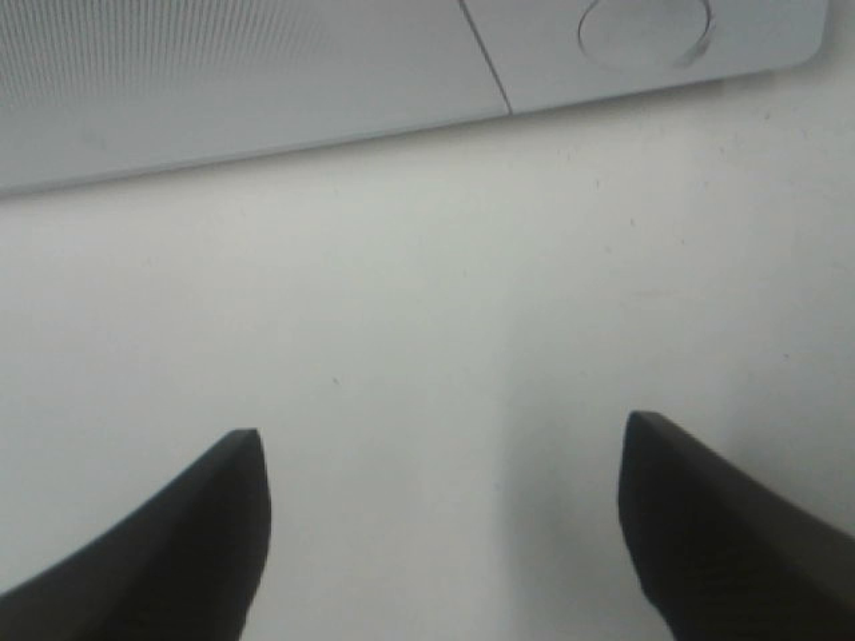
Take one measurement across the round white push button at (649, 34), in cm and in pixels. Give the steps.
Physical size ≈ 3.6 cm
Opposite edges: (579, 34), (706, 34)
Apparent size = 706 − 579 = 127 px
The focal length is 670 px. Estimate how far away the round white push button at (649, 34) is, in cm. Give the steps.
Depth = focal length × physical size ÷ apparent size = 670 × 3.6 ÷ 127 = 19.0 cm
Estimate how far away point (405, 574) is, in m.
0.201
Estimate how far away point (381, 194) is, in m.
0.258
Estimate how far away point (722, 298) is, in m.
0.199
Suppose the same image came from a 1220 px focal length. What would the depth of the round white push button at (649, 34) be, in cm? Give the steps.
Depth = focal length × physical size ÷ apparent size = 1220 × 3.6 ÷ 127 = 34.6 cm
